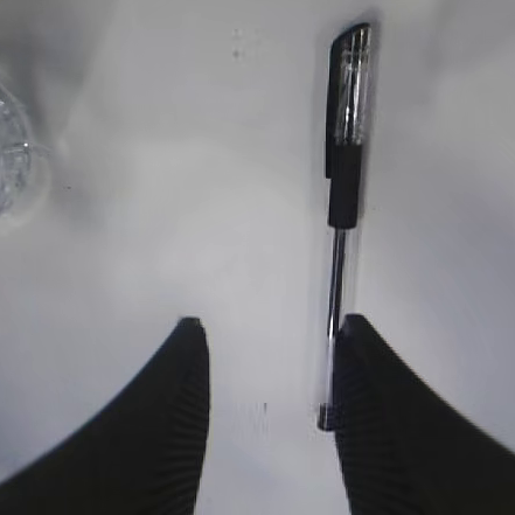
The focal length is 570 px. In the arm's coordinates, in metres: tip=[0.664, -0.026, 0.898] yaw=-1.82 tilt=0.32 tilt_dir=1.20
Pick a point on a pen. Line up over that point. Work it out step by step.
Pen: pixel (342, 204)
Spot straight below the gripper: (339, 195)
Gap right in the picture ≈ 0.002 m
Gap up in the picture ≈ -0.004 m
Picture right, in the arm's axes = (cos(yaw), sin(yaw)) = (cos(-1.82), sin(-1.82)) = (-0.247, -0.969)
Picture up, in the arm's axes = (-sin(yaw), cos(yaw)) = (0.969, -0.247)
Move = gap right · picture right + gap up · picture up = 0.002 · (-0.247, -0.969) + (-0.004) · (0.969, -0.247) = (-0.004, -0.001) m
Target = tip + move = (0.664, -0.026) + (-0.004, -0.001) = (0.660, -0.027) m
Distance to move = √((-0.004)² + (-0.001)²) = 0.004 m
Already lined up (within 0.02 m)? 0.004 < 0.02, so yes
